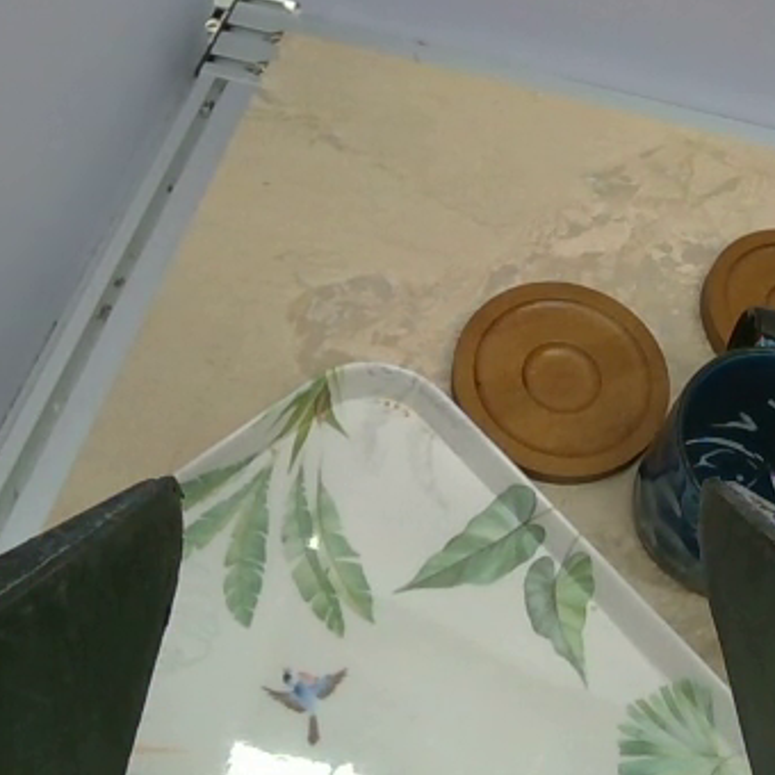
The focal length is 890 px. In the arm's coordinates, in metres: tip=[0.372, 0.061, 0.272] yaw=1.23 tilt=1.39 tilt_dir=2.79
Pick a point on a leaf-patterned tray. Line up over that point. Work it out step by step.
Leaf-patterned tray: at (413, 694)
Going straight down, the gripper lands at: (398, 731)
Gap right in the image: about 0.005 m
Gap up in the image: about 0.015 m
Image right, in the arm's axes = (cos(yaw), sin(yaw)) = (cos(1.23), sin(1.23)) = (0.334, 0.942)
Image up, in the arm's axes = (-sin(yaw), cos(yaw)) = (-0.942, 0.334)
Move = gap right * image right + gap up * image up = 0.005 * (0.334, 0.942) + 0.015 * (-0.942, 0.334) = (-0.012, 0.010) m
New position = tip + move = (0.372, 0.061) + (-0.012, 0.010) = (0.360, 0.071) m
Length of the move = sqrt((-0.012)^2 + 0.010^2) = 0.016 m
Lined up to begin with (within 0.02 m)? 0.016 < 0.02, so yes
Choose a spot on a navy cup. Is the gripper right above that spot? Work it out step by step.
Navy cup: at (762, 420)
Going straight down, the gripper lands at: (398, 731)
Gap right in the image: about 0.155 m
Gap up in the image: about 0.126 m
Image right, in the arm's axes = (cos(yaw), sin(yaw)) = (cos(1.23), sin(1.23)) = (0.334, 0.942)
Image up, in the arm's axes = (-sin(yaw), cos(yaw)) = (-0.942, 0.334)
Move = gap right * image right + gap up * image up = 0.155 * (0.334, 0.942) + 0.126 * (-0.942, 0.334) = (-0.067, 0.188) m
New position = tip + move = (0.372, 0.061) + (-0.067, 0.188) = (0.305, 0.249) m
Length of the move = sqrt((-0.067)^2 + 0.188^2) = 0.200 m
Lined up (within 0.02 m)? 0.200 >= 0.02, so no
